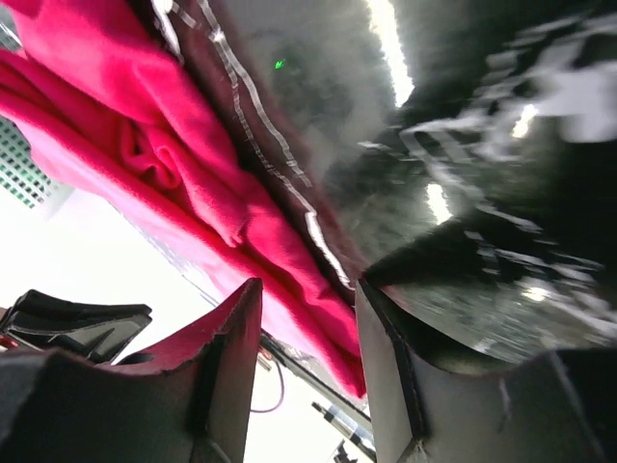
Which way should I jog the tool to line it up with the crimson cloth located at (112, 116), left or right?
left
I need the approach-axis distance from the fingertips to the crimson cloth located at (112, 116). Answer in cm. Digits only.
3.6
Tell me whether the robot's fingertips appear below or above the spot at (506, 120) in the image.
below
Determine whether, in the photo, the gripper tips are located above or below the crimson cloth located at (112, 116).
below
